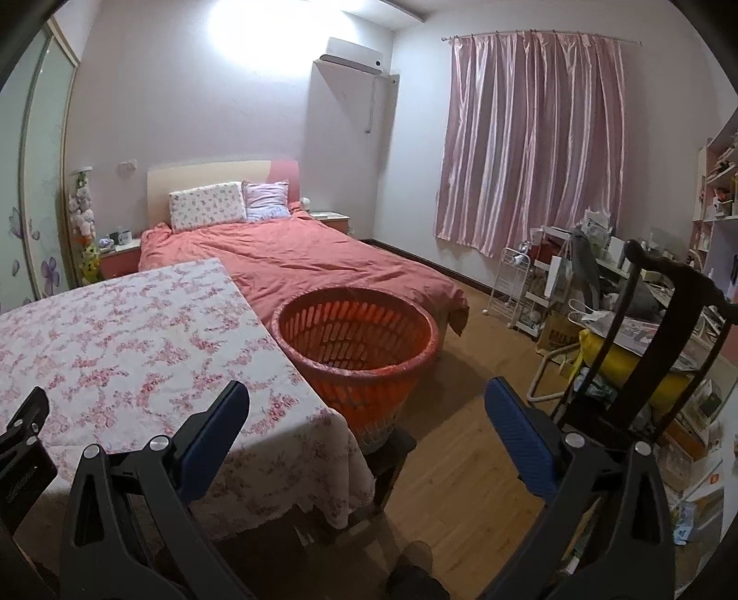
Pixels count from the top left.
**Question:** What's the range from the camera to the spot at x=384, y=164?
**Answer:** Looks like 3.05 m.

**Question:** Which would the camera see as farther away: the spot at x=429, y=309 or the spot at x=488, y=161?
**Answer:** The more distant is the spot at x=488, y=161.

**Question:** What distance separates the spot at x=508, y=392 from the camera?
**Answer:** It's about 0.09 m away.

**Question:** depth of the spot at x=187, y=307
**Answer:** 0.40 m.

**Question:** Which is closer to where the photo was taken from, the spot at x=422, y=123 or the spot at x=295, y=301?
**Answer:** the spot at x=295, y=301

**Question:** In the actual world, the spot at x=422, y=123 is how far from the spot at x=187, y=307?
**Answer:** Straight line: 2.95 m.

